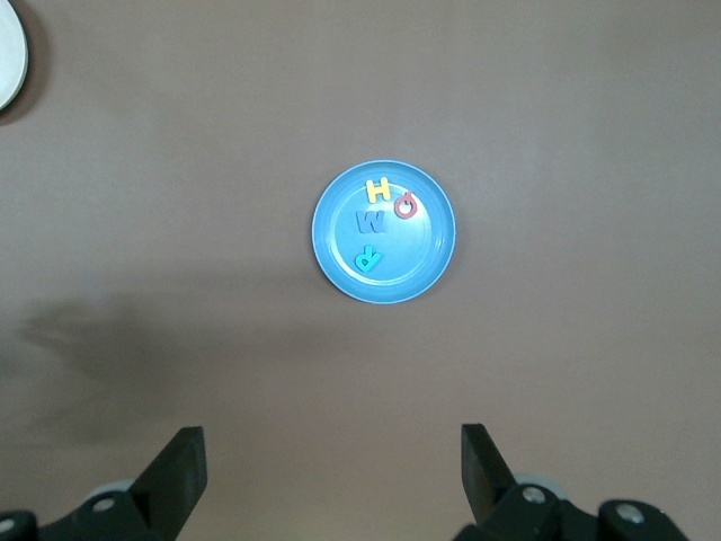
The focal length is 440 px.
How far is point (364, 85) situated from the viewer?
60.0 cm

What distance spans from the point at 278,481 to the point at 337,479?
9.1 centimetres

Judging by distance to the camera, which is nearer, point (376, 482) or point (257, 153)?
point (257, 153)

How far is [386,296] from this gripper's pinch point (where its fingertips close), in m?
0.46

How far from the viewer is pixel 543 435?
2.151 feet

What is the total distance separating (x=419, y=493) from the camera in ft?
2.20

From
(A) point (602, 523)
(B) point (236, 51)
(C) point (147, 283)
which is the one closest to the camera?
(A) point (602, 523)

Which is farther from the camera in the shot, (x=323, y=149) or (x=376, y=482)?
(x=376, y=482)

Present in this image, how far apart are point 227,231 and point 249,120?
0.525 ft

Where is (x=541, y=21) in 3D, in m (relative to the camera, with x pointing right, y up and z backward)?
(0.242, 0.340, -0.586)

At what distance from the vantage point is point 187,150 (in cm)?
61.4

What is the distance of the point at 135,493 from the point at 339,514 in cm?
64.7

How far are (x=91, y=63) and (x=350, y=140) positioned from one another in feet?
1.23

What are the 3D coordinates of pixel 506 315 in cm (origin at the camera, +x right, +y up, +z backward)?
(20.9, -6.2, -63.5)

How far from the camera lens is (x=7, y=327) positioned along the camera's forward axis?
25.56 inches

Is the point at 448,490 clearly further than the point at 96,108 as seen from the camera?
Yes

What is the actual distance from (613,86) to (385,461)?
24.85 inches

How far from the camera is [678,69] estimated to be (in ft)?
1.94

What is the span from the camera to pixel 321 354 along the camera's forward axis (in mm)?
646

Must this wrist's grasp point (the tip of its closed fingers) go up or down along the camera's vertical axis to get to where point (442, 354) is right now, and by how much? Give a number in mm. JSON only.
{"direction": "down", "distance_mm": 61}

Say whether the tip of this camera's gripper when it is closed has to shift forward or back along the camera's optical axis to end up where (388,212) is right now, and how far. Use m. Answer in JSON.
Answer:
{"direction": "forward", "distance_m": 0.451}

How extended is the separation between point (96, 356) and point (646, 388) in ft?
2.71

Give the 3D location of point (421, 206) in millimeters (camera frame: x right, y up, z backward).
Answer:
(83, 92, -612)

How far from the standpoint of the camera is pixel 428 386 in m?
0.65

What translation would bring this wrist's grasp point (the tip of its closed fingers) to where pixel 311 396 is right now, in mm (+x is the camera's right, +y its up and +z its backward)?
(-66, -126, -490)

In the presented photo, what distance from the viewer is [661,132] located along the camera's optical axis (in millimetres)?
600

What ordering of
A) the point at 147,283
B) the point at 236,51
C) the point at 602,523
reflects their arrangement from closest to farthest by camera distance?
1. the point at 602,523
2. the point at 236,51
3. the point at 147,283
